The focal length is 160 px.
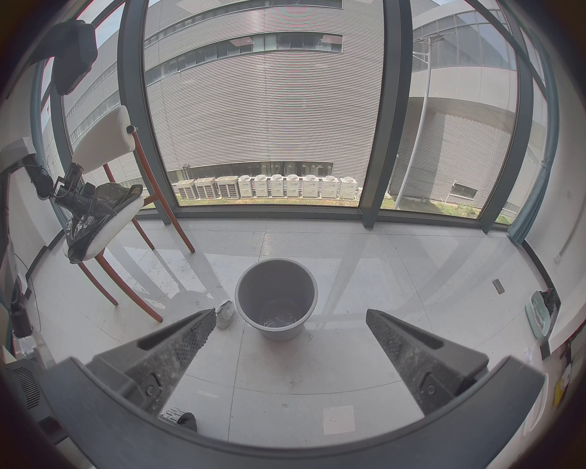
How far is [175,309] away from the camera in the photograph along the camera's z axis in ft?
0.866

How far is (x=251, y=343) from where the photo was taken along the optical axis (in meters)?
0.231

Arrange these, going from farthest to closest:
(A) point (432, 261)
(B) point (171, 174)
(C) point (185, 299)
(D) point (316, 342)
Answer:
(B) point (171, 174), (A) point (432, 261), (C) point (185, 299), (D) point (316, 342)

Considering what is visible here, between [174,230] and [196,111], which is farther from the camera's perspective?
[174,230]

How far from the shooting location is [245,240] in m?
0.424

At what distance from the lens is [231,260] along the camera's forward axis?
0.369 m

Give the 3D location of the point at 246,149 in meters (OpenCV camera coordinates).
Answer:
(-0.131, -0.243, 0.408)

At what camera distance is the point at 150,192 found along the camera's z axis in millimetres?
411

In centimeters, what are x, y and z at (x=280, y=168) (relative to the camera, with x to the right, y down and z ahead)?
(-3.5, -19.4, 44.3)

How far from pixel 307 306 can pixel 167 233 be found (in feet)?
1.655

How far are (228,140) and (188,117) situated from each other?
0.147m

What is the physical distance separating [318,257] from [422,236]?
0.376 metres

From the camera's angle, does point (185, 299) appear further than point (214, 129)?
No

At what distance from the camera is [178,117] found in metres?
0.335

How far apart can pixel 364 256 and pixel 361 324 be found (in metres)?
0.173

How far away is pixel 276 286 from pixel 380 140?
0.419 meters

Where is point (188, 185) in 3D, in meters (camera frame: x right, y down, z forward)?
(-0.366, -0.174, 0.482)

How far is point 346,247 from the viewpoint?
0.403 meters

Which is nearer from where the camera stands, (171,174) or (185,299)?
(185,299)

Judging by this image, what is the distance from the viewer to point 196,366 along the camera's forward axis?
0.191 m

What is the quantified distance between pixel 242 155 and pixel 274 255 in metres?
0.298

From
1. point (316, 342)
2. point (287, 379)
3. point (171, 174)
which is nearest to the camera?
point (287, 379)

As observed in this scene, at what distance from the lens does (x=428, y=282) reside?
0.308 meters
